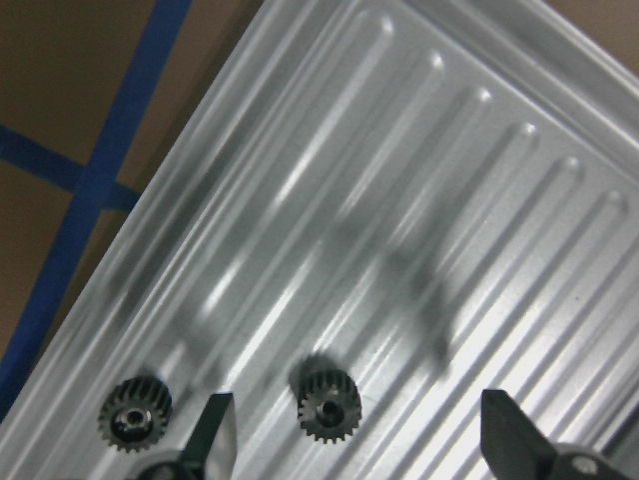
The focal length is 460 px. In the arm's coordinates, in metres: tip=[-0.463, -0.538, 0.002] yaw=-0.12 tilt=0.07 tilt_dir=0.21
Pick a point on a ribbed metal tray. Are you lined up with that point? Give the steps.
Ribbed metal tray: pixel (449, 150)
Spot straight below the gripper: (355, 407)
Error right in the picture ≈ 0.033 m
Error up in the picture ≈ 0.087 m
Picture right, in the arm's axes = (cos(yaw), sin(yaw)) = (cos(-0.12), sin(-0.12)) = (0.993, -0.120)
Picture up, in the arm's axes = (-sin(yaw), cos(yaw)) = (0.120, 0.993)
Move = error right · picture right + error up · picture up = 0.033 · (0.993, -0.120) + 0.087 · (0.120, 0.993) = (0.043, 0.082) m
New position = tip + move = (-0.463, -0.538) + (0.043, 0.082) = (-0.420, -0.456) m
Length of the move = √(0.043² + 0.082²) = 0.093 m
Lined up (within 0.02 m)? 0.093 ≥ 0.02, so no
